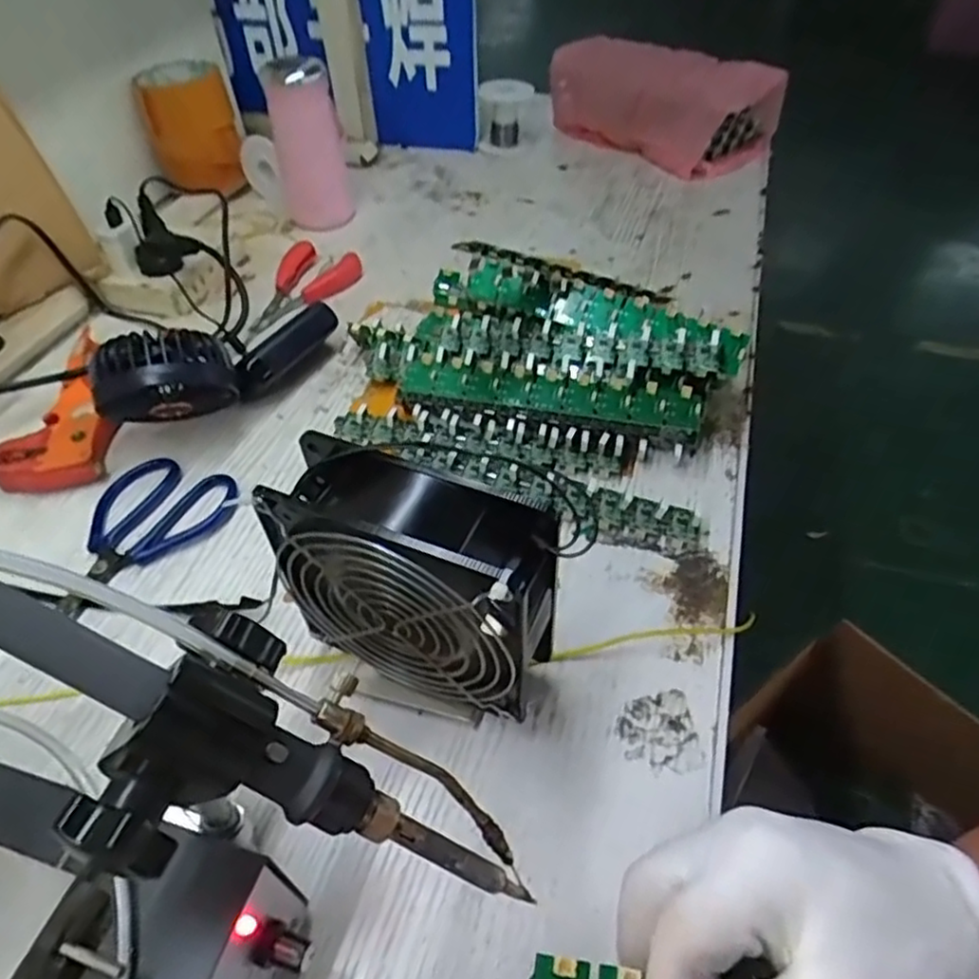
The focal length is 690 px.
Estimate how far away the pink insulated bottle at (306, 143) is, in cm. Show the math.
Edge pixels: (289, 56), (324, 230)
Physical span: about 17.6 cm
Apparent span = sqrt((324 - 289)^2 + (230 - 56)^2) = 177 px
Depth = focal length * physical span / apparent span = 690 * 17.6 / 177 = 68.6 cm
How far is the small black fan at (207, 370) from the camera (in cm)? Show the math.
Edge pixels: (89, 367), (336, 326)
Physical span: about 17.8 cm
Apparent span = sqrt((336 - 89)^2 + (367 - 326)^2) = 250 px
Depth = focal length * physical span / apparent span = 690 * 17.8 / 250 = 49.1 cm
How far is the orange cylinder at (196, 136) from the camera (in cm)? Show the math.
Edge pixels: (185, 60), (227, 195)
Physical span: about 14.9 cm
Apparent span = sqrt((227 - 185)^2 + (195 - 60)^2) = 141 px
Depth = focal length * physical span / apparent span = 690 * 14.9 / 141 = 72.9 cm
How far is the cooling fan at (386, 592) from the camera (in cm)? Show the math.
Edge pixels: (253, 506), (553, 617)
Physical span: about 14.5 cm
Apparent span = sqrt((553 - 253)^2 + (617 - 506)^2) = 320 px
Depth = focal length * physical span / apparent span = 690 * 14.5 / 320 = 31.3 cm
